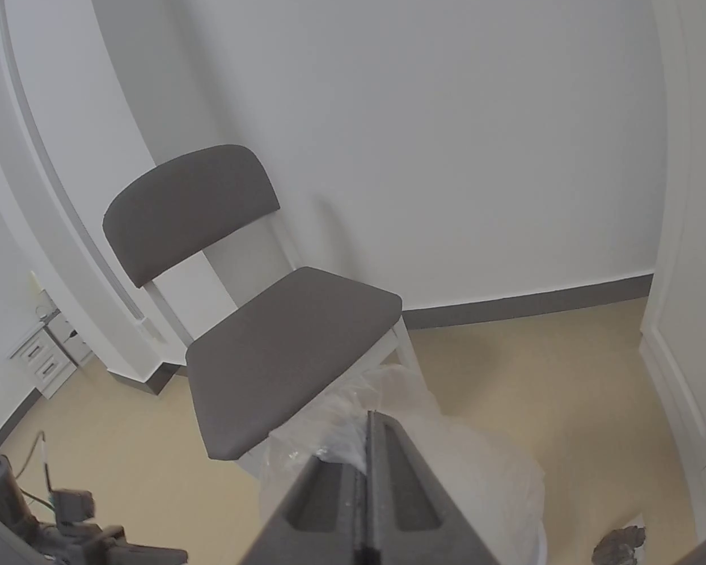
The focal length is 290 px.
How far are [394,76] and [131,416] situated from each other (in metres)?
1.73

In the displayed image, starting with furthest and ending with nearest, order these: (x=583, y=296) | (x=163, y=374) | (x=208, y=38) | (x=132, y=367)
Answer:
(x=163, y=374) > (x=132, y=367) > (x=583, y=296) > (x=208, y=38)

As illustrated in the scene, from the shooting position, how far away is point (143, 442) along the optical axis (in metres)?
0.99

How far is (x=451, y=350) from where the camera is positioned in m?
0.90

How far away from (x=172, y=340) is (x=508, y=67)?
4.759 feet

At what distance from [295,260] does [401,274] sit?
0.35 meters

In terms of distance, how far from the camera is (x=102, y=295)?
1.04 metres

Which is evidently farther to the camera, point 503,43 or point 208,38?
point 208,38

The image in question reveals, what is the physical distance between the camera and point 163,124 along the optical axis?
0.60 metres

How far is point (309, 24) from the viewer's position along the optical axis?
1.834ft

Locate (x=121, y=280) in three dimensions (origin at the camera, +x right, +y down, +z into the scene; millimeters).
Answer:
(-912, 3, 977)

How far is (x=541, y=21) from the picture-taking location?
0.42 meters

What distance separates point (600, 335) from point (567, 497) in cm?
48.3

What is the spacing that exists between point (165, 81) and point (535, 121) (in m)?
0.95

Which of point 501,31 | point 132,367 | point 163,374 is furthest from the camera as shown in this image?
point 163,374

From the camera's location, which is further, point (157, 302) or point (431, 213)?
point (431, 213)

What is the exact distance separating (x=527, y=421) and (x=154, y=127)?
116.7 cm

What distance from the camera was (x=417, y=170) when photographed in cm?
71.8

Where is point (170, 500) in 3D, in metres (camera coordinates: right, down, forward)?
(-0.594, 0.715, 0.739)

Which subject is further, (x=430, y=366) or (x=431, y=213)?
(x=430, y=366)

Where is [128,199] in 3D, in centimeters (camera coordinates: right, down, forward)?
(-46.7, -16.5, 50.4)

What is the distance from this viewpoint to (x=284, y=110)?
710 millimetres

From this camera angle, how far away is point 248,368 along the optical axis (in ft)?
1.56
